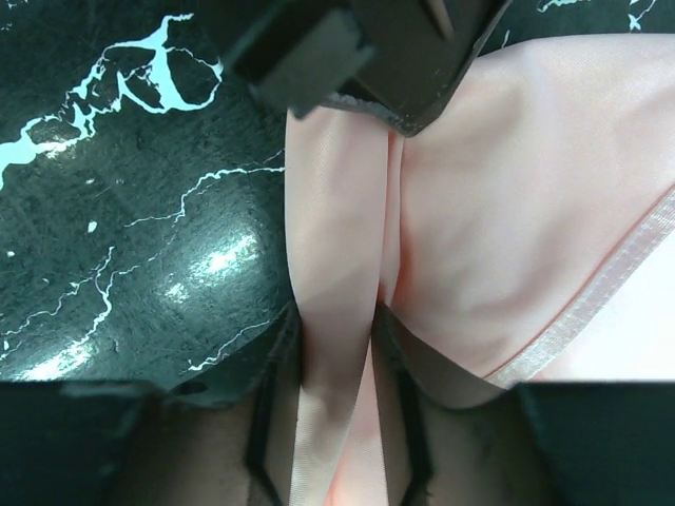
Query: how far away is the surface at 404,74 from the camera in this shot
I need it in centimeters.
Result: 8.3 centimeters
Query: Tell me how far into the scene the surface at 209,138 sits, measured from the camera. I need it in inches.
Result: 5.2 inches
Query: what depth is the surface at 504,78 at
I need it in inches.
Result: 4.7 inches
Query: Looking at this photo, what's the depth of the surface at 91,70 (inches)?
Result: 4.9 inches
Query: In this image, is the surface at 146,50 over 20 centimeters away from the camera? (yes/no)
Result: No
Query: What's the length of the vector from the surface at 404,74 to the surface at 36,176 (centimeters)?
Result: 12.2 centimeters
